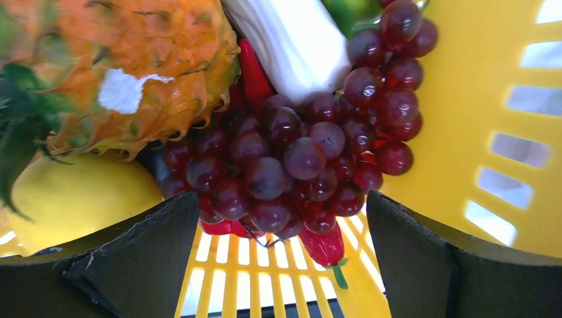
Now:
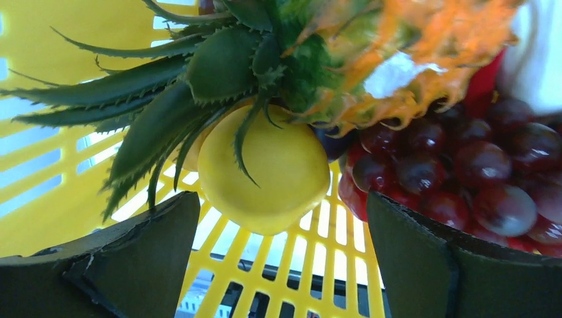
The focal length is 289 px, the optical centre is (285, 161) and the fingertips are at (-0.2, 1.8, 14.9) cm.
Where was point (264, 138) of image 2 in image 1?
[59, 177]
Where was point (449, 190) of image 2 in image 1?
[233, 178]
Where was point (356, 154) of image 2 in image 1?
[170, 172]
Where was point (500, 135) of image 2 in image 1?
[262, 124]
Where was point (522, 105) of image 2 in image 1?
[278, 96]
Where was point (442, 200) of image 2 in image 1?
[226, 187]
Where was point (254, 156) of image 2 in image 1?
[46, 195]
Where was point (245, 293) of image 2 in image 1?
out of view
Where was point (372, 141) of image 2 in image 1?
[170, 157]
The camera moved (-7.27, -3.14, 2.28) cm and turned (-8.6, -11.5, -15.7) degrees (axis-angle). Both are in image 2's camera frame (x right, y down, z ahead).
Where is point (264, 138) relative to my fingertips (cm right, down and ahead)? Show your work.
Match in image 1: (59, 177)
Lens distortion: small
Without the rotation = (59, 177) rotated by (8.6, 11.5, 15.7) degrees = (146, 86)
Disparity in x = 146 − 264 = -118 px
Pixels from centre = 146 − 285 = -139 px
Depth = (focal length × move right − pixels from centre × move ahead) ÷ disparity = (289 × (-7.27) − (-139) × 2.28) ÷ (-118) = (-2101.03 − (-316.92)) ÷ (-118) = -1784.11 ÷ (-118) = 15.1 cm
Right of the camera = (x − centre x) × depth ÷ focal length = (264 − 285) × 15.1 ÷ 289 = -1.1 cm
Down from the camera = (y − centre y) × depth ÷ focal length = (138 − 161) × 15.1 ÷ 289 = -1.2 cm
From the fingertips = (right, down, depth) − fingertips = (-1.1, -1.2, 15.1) − (-0.2, 1.8, 14.9) = (-0.9, -3.0, 0.2) cm
Would closing now pinch that exact spot? no
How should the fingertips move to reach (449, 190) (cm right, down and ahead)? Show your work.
Match in image 1: (233, 178)
Lens distortion: small
Without the rotation = (233, 178) rotated by (8.6, 11.5, 15.7) degrees = (294, 128)
Disparity in x = 294 − 449 = -155 px
Pixels from centre = 294 − 285 = 9 px
Depth = (focal length × move right − pixels from centre × move ahead) ÷ disparity = (289 × (-7.27) − 9 × 2.28) ÷ (-155) = (-2101.03 − 20.52) ÷ (-155) = -2121.55 ÷ (-155) = 13.7 cm
Right of the camera = (x − centre x) × depth ÷ focal length = (449 − 285) × 13.7 ÷ 289 = 7.8 cm
Down from the camera = (y − centre y) × depth ÷ focal length = (190 − 161) × 13.7 ÷ 289 = 1.4 cm
From the fingertips = (right, down, depth) − fingertips = (7.8, 1.4, 13.7) − (-0.2, 1.8, 14.9) = (8.0, -0.4, -1.2) cm
Would closing now pinch that exact spot? no
